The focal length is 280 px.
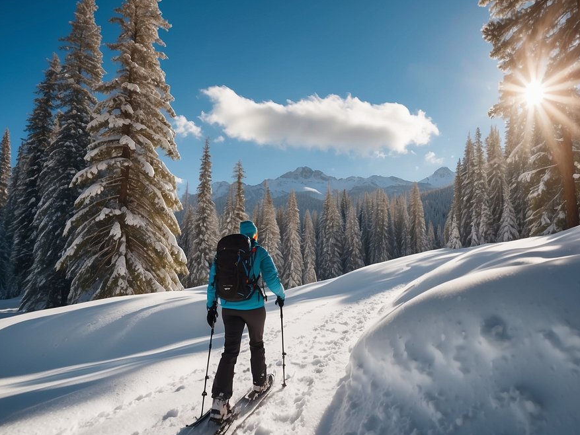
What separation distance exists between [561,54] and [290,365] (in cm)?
942

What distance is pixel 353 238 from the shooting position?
51.8 metres

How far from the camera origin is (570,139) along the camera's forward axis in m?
12.3

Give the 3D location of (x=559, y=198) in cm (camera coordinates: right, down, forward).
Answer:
(1676, -120, 1622)

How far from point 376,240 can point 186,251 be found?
117 feet

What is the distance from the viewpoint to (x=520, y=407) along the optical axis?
2430 mm

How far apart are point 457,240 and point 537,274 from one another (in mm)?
40862

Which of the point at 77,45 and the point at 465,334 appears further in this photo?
the point at 77,45

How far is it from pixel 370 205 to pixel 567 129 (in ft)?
184

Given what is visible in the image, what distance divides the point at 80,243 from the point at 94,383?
8.76 metres

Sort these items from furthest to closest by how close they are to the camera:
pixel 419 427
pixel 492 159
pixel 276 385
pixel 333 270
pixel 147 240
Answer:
pixel 333 270
pixel 492 159
pixel 147 240
pixel 276 385
pixel 419 427

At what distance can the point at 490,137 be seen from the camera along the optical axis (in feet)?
125

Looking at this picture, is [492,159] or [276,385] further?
[492,159]

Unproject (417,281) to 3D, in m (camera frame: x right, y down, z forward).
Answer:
(4.63, 2.24, 9.99)

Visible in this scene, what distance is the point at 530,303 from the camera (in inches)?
115

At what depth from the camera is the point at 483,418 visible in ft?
8.37

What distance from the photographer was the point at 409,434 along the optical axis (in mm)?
2870

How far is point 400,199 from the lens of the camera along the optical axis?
64.7 metres

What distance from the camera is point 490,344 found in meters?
2.88

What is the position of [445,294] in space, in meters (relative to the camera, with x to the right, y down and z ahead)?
(2.15, 1.04, 3.80)

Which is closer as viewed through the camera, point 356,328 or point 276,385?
point 276,385

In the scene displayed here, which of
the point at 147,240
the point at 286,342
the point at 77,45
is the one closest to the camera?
the point at 286,342

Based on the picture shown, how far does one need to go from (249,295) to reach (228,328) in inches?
21.1
